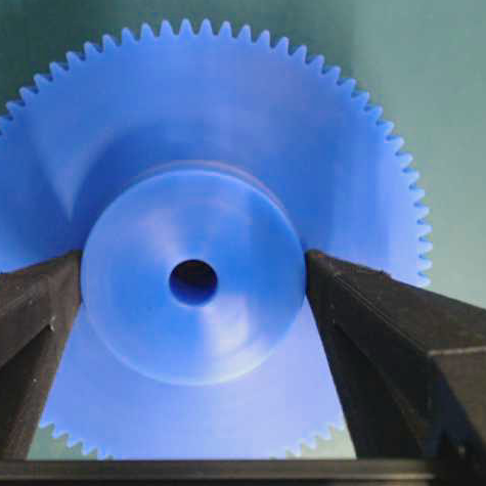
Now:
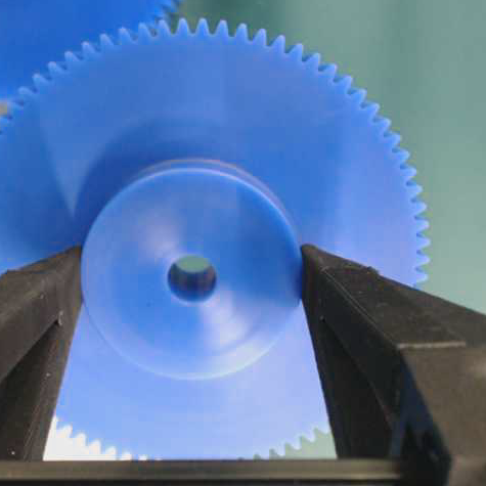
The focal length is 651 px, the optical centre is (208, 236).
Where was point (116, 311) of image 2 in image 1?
moved
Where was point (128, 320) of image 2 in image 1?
moved
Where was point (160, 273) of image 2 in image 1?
moved
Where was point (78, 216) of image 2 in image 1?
moved
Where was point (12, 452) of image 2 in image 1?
on the gripper
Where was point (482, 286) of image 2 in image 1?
hidden
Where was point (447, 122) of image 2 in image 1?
[397, 52]
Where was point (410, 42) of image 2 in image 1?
out of view
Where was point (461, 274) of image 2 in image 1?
hidden
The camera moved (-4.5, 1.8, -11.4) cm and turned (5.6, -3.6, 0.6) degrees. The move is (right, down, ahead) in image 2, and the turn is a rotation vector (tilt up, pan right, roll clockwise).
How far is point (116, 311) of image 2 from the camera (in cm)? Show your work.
In image 1: it moved, so can't triangulate
Depth ≈ 16.0 cm
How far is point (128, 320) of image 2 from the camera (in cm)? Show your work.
In image 1: it moved, so can't triangulate
Depth ≈ 16.0 cm
